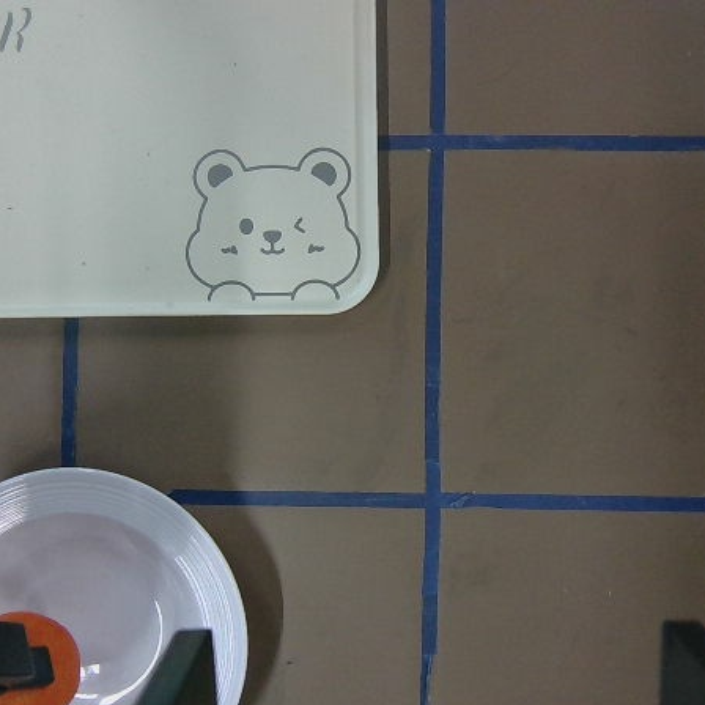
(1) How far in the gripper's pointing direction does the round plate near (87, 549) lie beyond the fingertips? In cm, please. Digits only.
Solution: 31.2
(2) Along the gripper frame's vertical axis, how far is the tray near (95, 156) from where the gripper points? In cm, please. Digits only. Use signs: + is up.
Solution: 16.9
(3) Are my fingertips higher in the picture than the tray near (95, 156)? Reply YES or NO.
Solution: NO
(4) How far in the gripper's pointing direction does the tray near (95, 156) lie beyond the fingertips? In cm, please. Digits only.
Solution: 35.3
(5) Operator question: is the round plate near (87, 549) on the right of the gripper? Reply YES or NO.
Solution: NO
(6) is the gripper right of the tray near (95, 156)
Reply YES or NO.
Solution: YES
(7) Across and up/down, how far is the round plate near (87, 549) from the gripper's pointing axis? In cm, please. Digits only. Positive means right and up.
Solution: -20.5, -9.1
